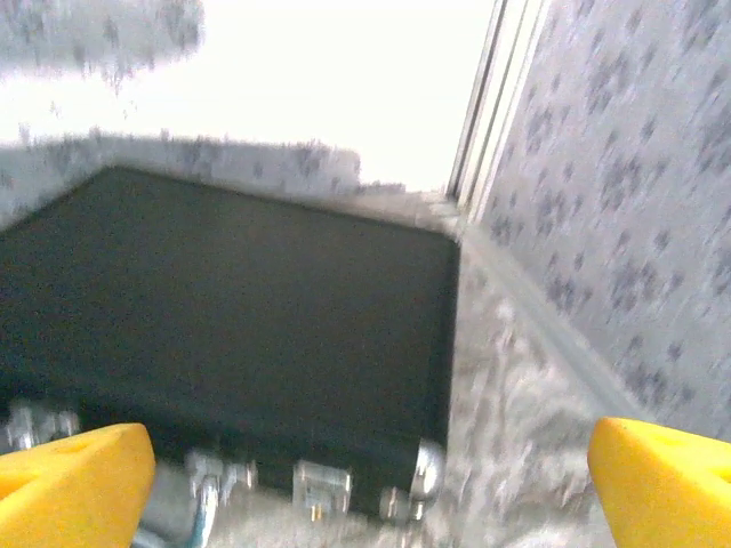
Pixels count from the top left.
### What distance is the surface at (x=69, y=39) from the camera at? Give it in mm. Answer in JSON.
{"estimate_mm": 364}

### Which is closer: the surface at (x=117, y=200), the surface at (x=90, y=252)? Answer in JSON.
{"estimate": "surface at (x=90, y=252)"}

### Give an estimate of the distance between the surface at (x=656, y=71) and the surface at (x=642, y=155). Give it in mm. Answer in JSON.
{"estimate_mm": 62}

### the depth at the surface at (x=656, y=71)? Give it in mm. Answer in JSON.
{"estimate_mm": 334}

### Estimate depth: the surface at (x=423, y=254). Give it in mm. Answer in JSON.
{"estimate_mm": 315}

